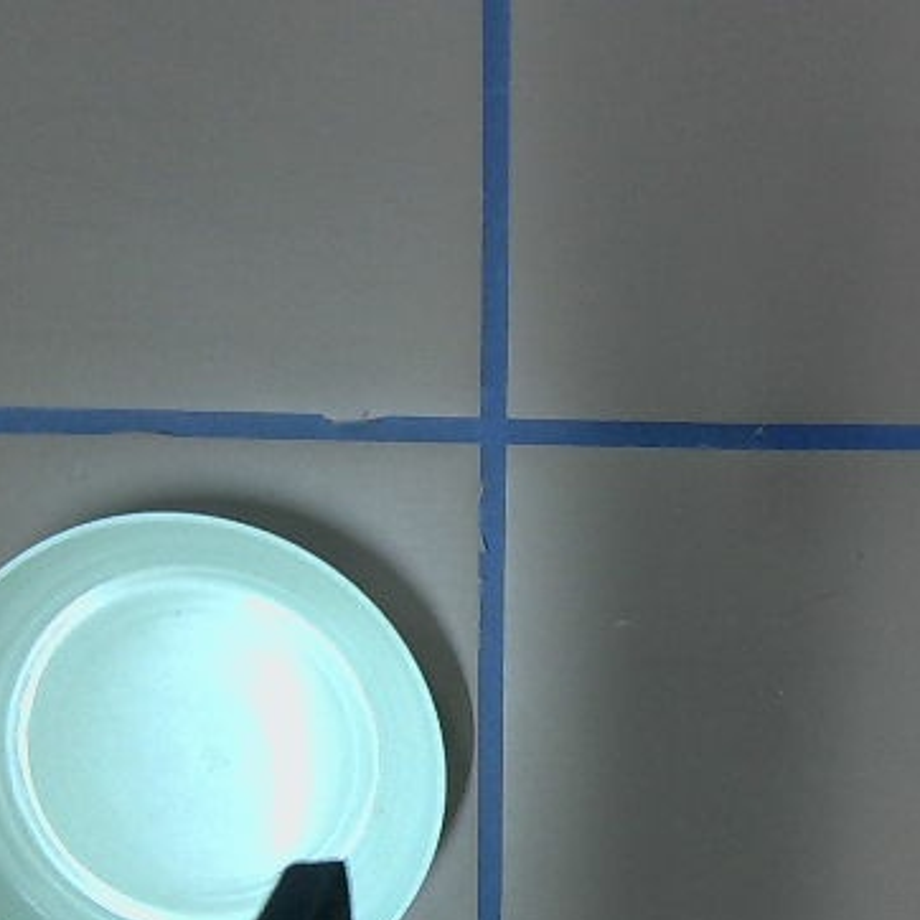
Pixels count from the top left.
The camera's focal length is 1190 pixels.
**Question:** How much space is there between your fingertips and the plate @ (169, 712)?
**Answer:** I'd put it at 35 centimetres.

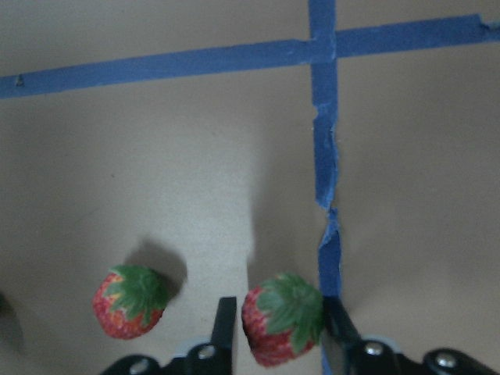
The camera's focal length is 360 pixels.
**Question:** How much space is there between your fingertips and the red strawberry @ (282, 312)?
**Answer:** I'd put it at 3 centimetres.

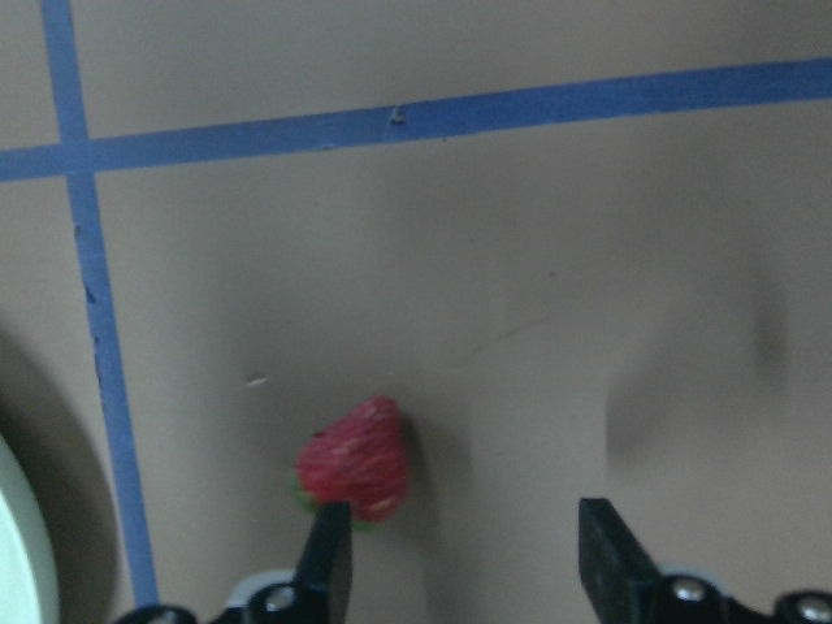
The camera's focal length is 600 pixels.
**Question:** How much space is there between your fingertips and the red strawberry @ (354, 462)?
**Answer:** I'd put it at 4 centimetres.

